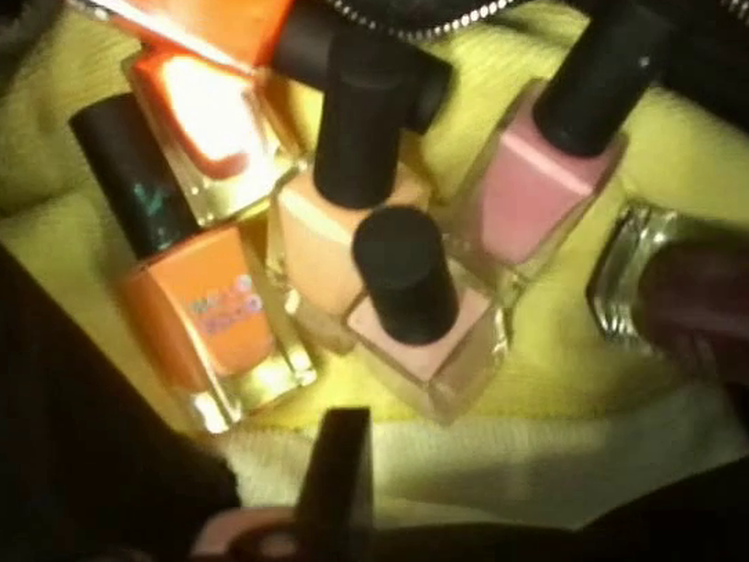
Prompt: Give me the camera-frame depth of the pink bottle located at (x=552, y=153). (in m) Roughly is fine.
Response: ~0.21 meters

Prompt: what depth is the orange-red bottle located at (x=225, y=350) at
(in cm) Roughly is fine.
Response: ~24 centimeters

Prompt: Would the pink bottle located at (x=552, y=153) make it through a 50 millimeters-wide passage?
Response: Yep

